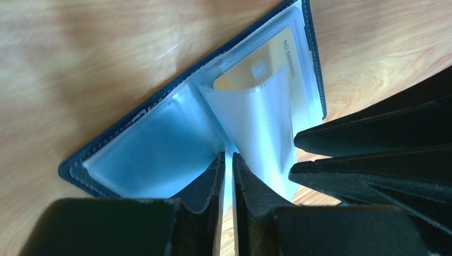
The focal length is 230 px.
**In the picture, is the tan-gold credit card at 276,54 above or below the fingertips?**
In the picture, the tan-gold credit card at 276,54 is above the fingertips.

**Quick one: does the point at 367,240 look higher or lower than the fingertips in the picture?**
The point at 367,240 is lower in the picture.

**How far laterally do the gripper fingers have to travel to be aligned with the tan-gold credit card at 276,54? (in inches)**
I'd say 1.1 in to the right.

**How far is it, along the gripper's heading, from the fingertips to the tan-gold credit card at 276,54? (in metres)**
About 0.037 m.

